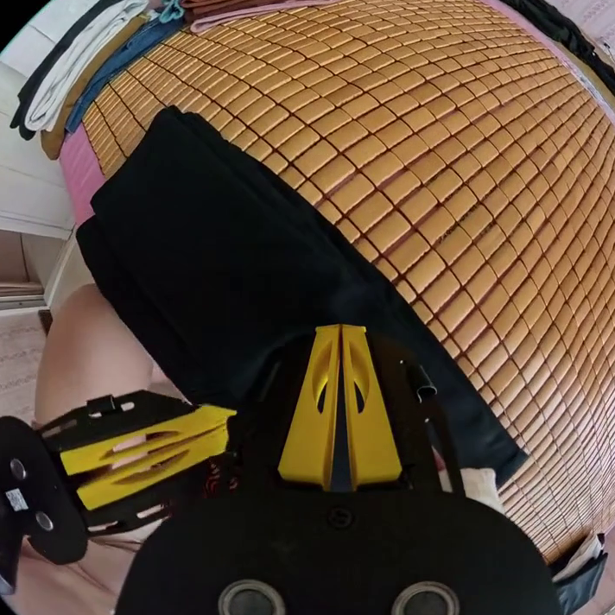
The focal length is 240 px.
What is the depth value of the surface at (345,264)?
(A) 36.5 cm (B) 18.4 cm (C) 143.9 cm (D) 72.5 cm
B
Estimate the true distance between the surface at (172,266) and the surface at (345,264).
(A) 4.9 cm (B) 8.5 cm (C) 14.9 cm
C
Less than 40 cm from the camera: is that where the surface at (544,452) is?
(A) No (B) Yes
B
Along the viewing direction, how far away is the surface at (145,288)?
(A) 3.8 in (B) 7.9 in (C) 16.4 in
B
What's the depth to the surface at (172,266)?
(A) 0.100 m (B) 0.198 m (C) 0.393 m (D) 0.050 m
B
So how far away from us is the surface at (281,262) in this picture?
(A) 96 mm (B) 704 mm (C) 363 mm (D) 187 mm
D
